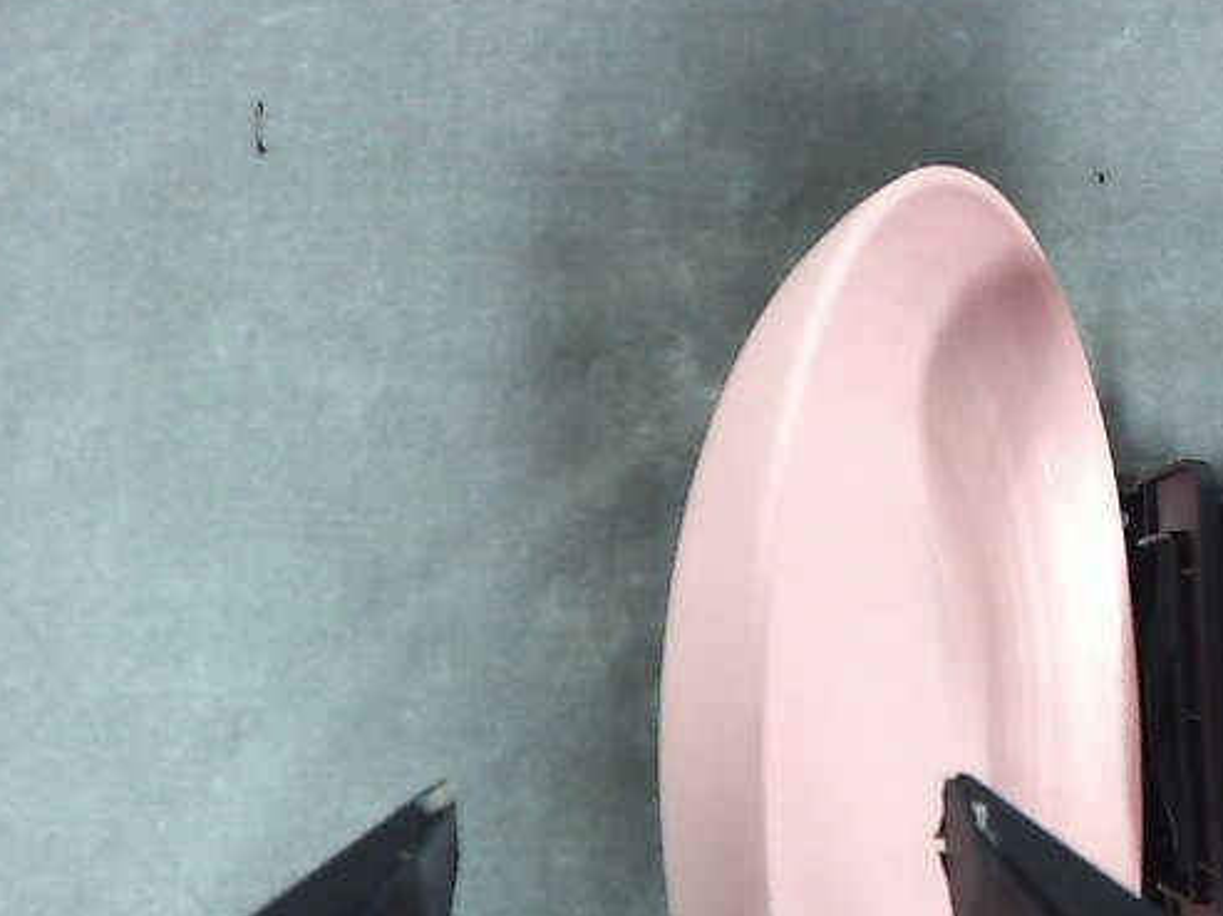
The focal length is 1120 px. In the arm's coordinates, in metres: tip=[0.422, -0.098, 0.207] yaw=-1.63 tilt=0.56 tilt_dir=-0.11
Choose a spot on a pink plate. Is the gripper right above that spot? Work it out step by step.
Pink plate: at (901, 606)
Spot straight below the gripper: (706, 809)
Gap right in the picture ≈ 0.046 m
Gap up in the picture ≈ 0.040 m
Picture right, in the arm's axes = (cos(yaw), sin(yaw)) = (cos(-1.63), sin(-1.63)) = (-0.059, -0.998)
Picture up, in the arm's axes = (-sin(yaw), cos(yaw)) = (0.998, -0.059)
Move = gap right × picture right + gap up × picture up = 0.046 × (-0.059, -0.998) + 0.040 × (0.998, -0.059) = (0.037, -0.048) m
New position = tip + move = (0.422, -0.098) + (0.037, -0.048) = (0.459, -0.146) m
Distance to move = √(0.037² + (-0.048)²) = 0.061 m
Lined up (within 0.02 m)? 0.061 ≥ 0.02, so no
